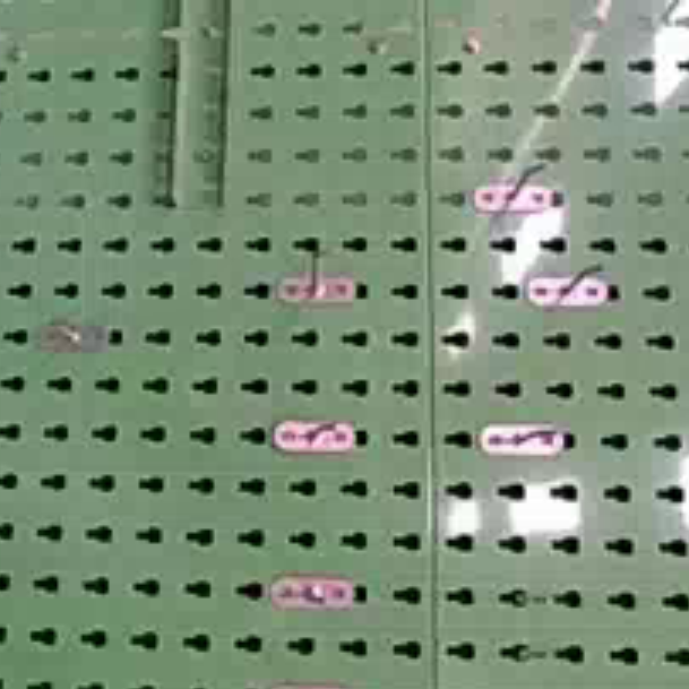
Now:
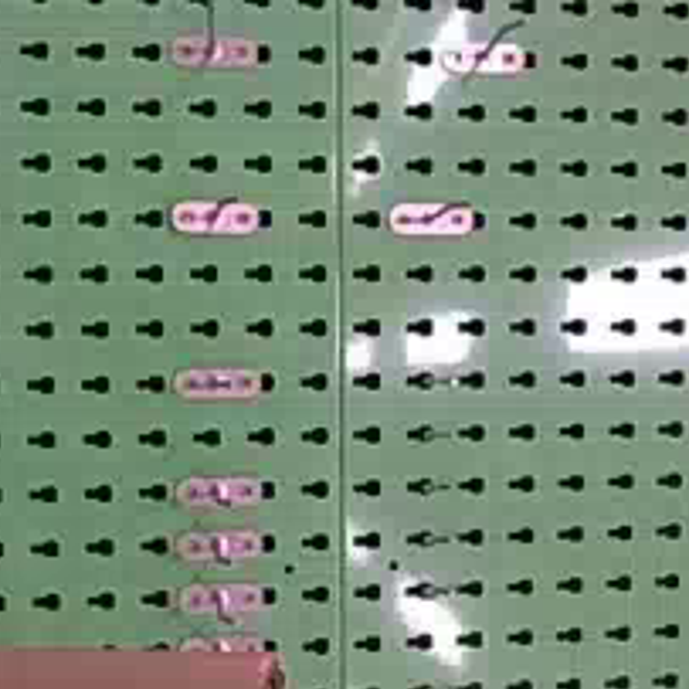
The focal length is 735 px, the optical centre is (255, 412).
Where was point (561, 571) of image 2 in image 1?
out of view
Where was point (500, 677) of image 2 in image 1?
out of view
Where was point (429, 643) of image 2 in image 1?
out of view
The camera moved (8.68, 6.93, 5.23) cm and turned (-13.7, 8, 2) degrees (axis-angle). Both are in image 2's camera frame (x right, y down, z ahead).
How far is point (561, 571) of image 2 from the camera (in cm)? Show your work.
In image 1: out of view, so can't triangulate
Estimated depth: about 71.0 cm
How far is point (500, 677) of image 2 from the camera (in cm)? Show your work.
In image 1: out of view, so can't triangulate
Estimated depth: about 71.4 cm
